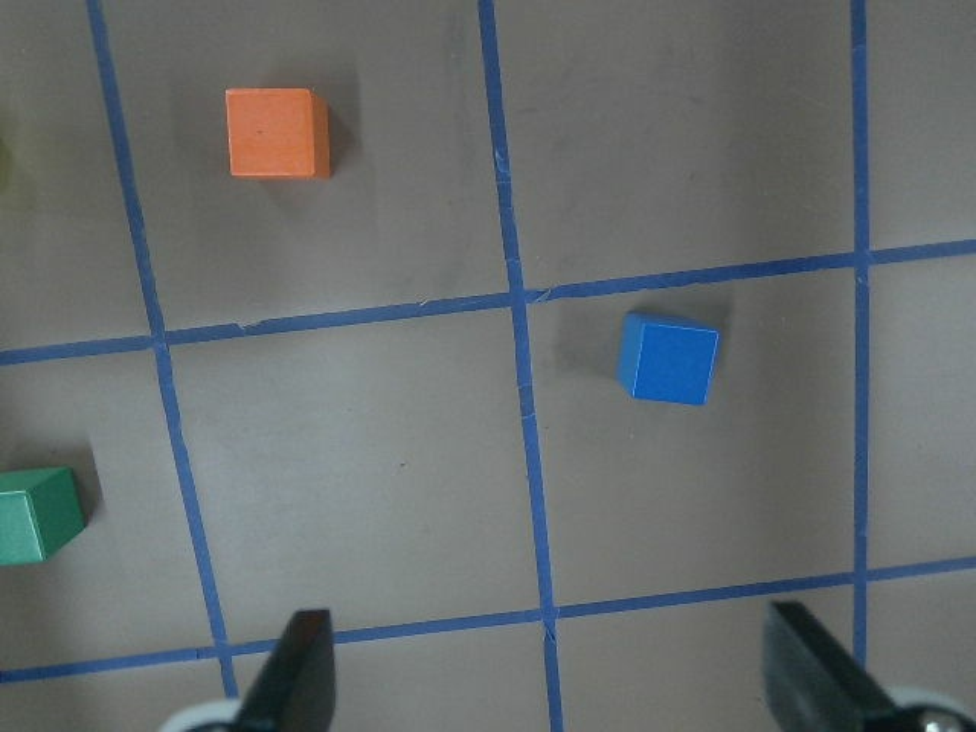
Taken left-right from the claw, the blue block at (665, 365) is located 0.10 metres right.
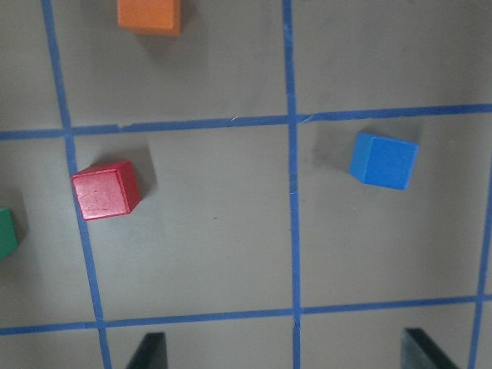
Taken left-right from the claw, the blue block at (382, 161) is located 0.12 metres right.
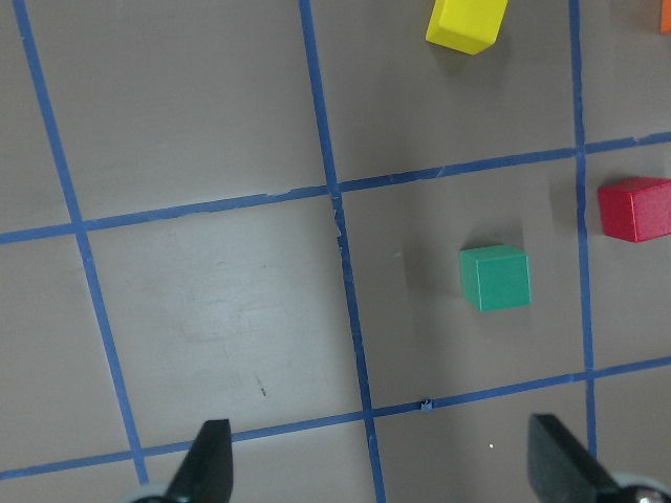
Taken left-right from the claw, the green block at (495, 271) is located 0.13 metres right.
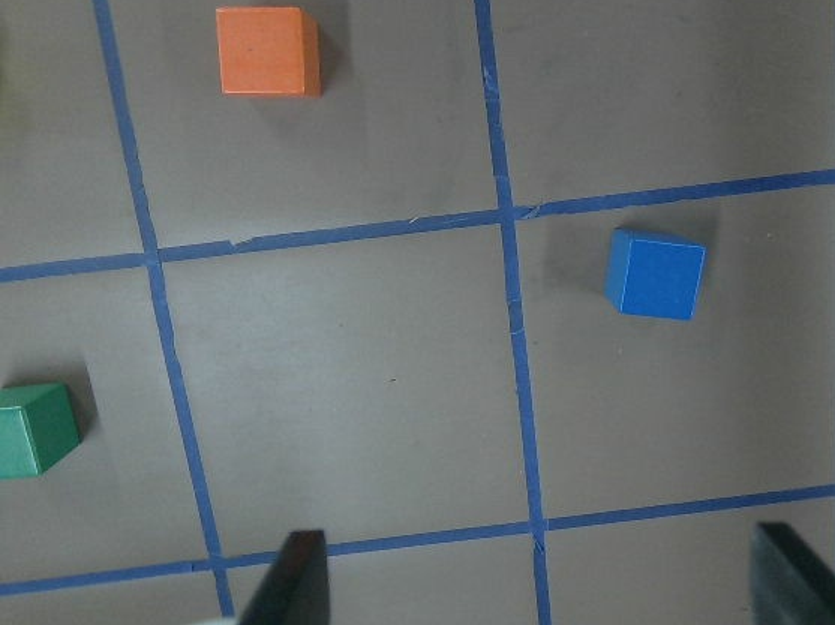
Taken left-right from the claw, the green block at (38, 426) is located 0.31 metres left.
